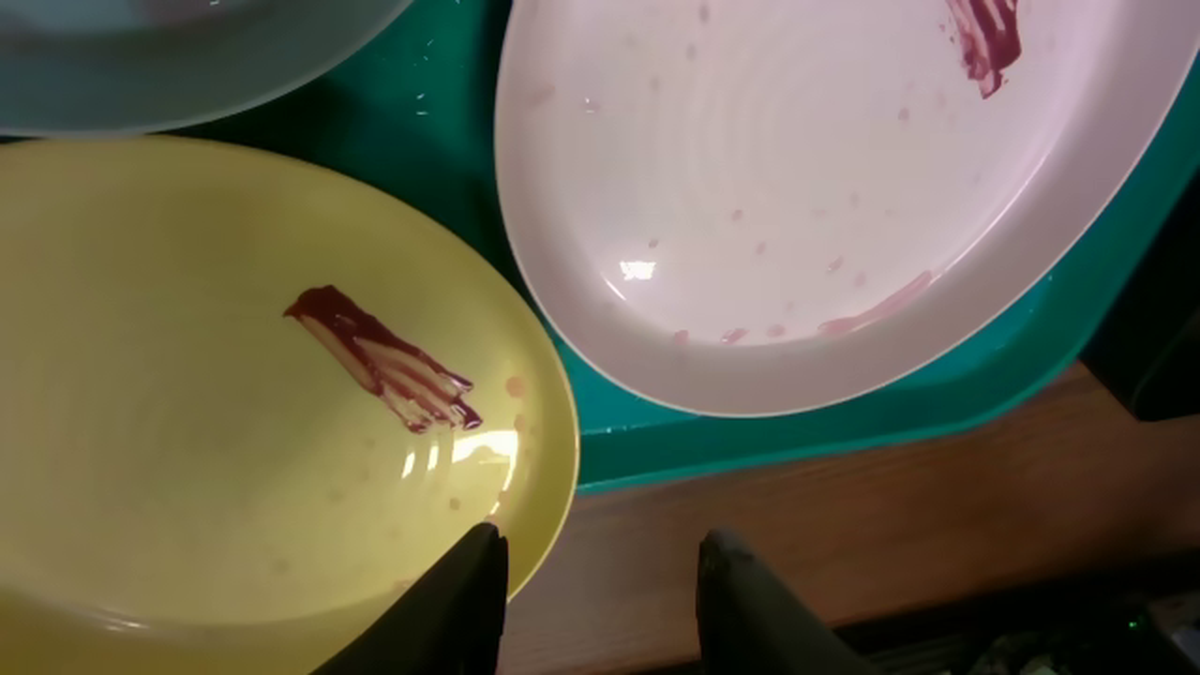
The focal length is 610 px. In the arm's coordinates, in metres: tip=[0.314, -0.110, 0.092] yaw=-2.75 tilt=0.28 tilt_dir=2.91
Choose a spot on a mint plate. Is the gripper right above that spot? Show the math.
Mint plate: at (171, 57)
Where the gripper would land: (532, 300)
Error right in the picture: about -0.067 m
Error up in the picture: about 0.059 m
Picture right, in the arm's axes = (cos(yaw), sin(yaw)) = (cos(-2.75), sin(-2.75)) = (-0.924, -0.382)
Picture up, in the arm's axes = (-sin(yaw), cos(yaw)) = (0.382, -0.924)
Move = error right * picture right + error up * picture up = -0.067 * (-0.924, -0.382) + 0.059 * (0.382, -0.924) = (0.084, -0.029) m
Target = tip + move = (0.314, -0.110) + (0.084, -0.029) = (0.398, -0.139) m
Length of the move = sqrt(0.084^2 + (-0.029)^2) = 0.089 m
Lined up (within 0.02 m)? 0.089 >= 0.02, so no
